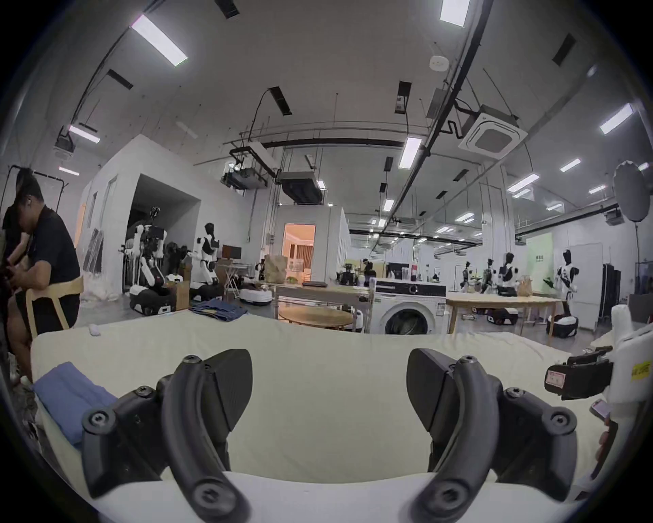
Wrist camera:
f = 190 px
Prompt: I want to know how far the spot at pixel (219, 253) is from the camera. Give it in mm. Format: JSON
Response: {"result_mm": 4992}

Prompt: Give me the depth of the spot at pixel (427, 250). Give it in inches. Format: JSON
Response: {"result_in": 307.9}

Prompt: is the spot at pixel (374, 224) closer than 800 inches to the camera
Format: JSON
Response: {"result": true}

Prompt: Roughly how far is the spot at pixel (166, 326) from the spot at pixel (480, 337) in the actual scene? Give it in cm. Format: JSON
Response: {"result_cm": 153.2}

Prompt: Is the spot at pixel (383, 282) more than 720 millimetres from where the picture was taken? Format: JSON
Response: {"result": true}

